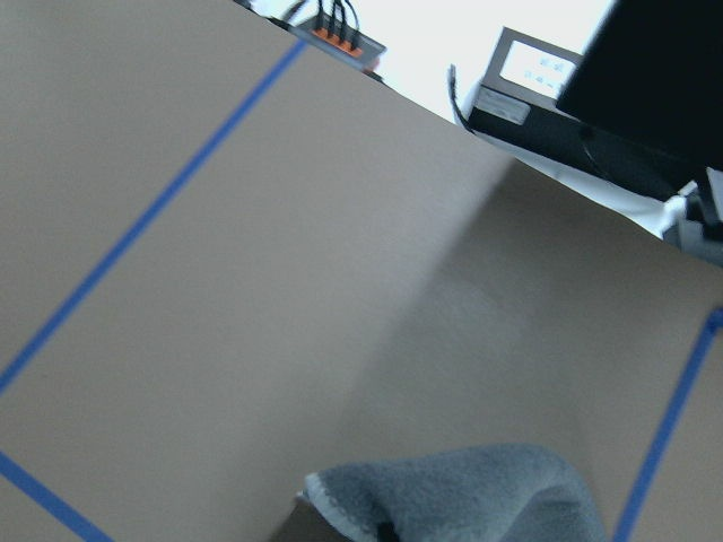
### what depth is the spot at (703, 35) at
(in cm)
31.8 centimetres

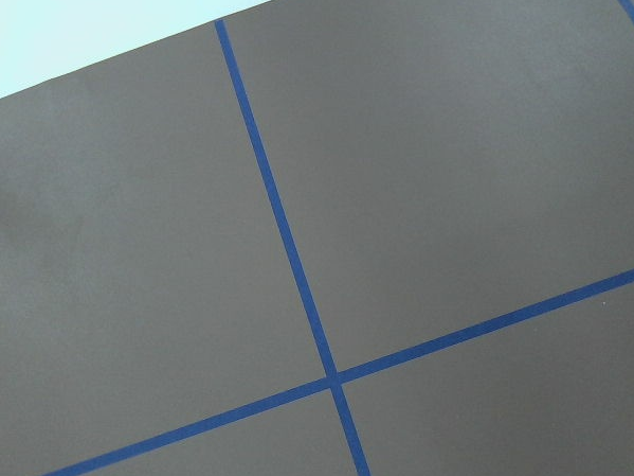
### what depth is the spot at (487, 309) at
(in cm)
43.6 centimetres

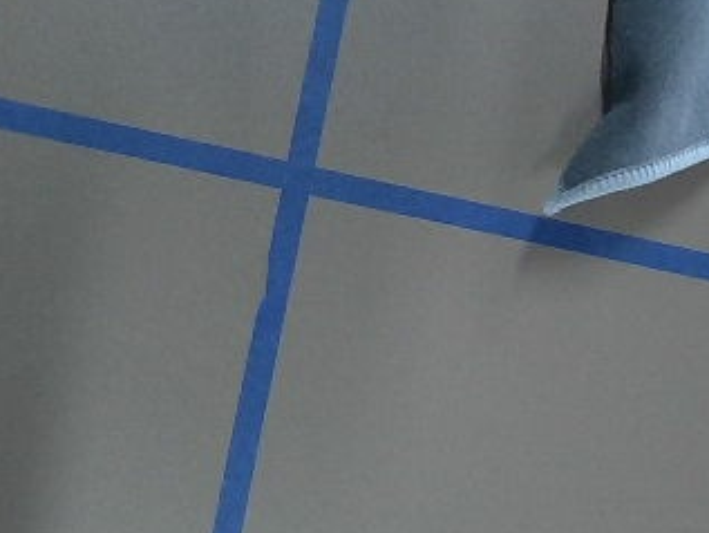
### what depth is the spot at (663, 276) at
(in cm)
38.5 centimetres

